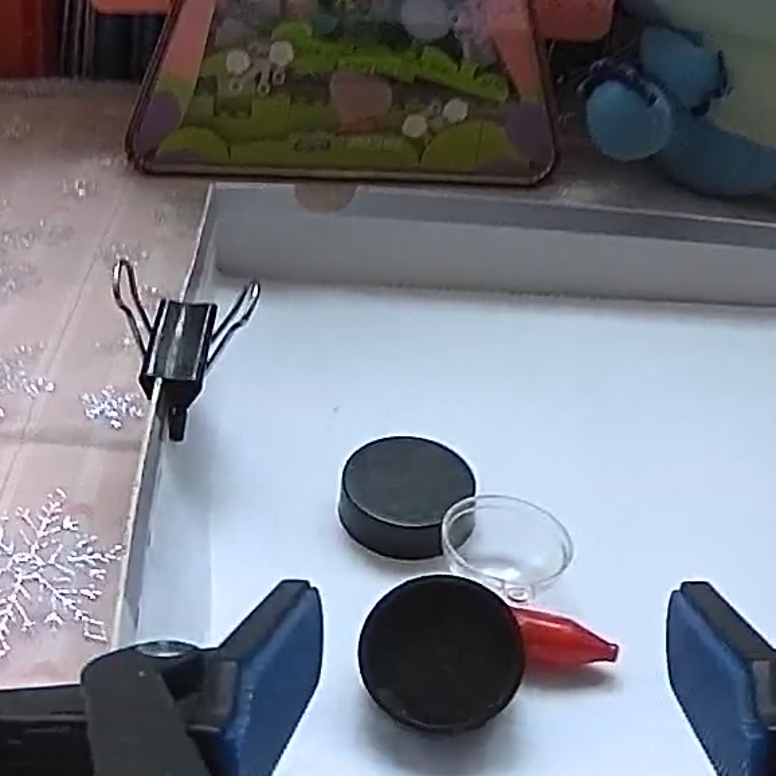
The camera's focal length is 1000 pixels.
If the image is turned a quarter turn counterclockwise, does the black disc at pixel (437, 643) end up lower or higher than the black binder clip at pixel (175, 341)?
higher
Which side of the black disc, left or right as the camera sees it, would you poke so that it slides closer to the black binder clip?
right
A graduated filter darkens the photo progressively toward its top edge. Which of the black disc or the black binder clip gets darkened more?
the black binder clip
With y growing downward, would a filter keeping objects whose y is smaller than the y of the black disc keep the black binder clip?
yes
